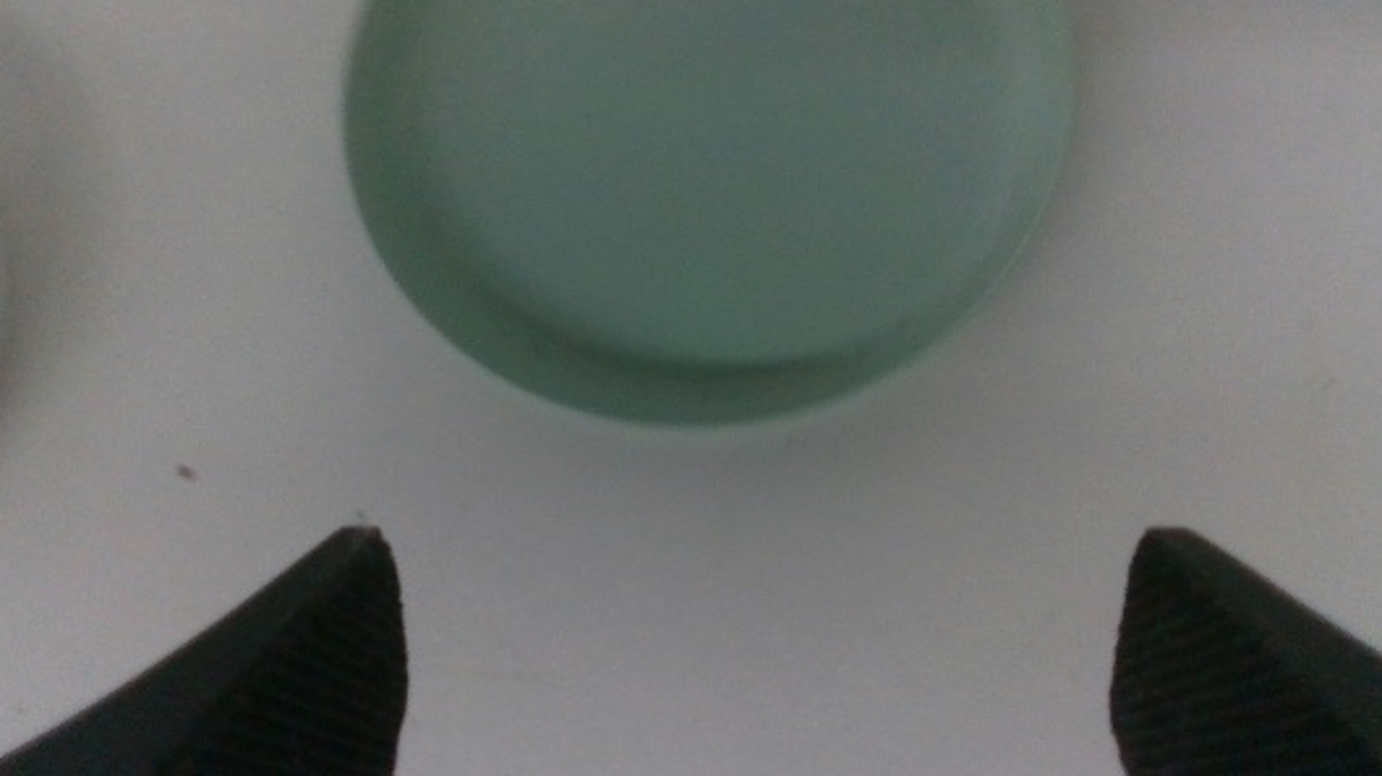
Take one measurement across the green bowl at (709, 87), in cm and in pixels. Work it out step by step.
Real size ≈ 18.6 cm
Opposite edges: (348, 129), (1067, 129)
Size in the image = 1067 − 348 = 719 px
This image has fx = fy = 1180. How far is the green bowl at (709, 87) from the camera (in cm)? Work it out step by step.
Distance = focal length × real size ÷ size in the image = 1180 × 18.6 ÷ 719 = 30.5 cm
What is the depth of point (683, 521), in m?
0.296
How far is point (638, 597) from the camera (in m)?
0.293
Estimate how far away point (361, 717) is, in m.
0.106
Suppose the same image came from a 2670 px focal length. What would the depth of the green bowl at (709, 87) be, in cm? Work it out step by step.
Distance = focal length × real size ÷ size in the image = 2670 × 18.6 ÷ 719 = 69.1 cm
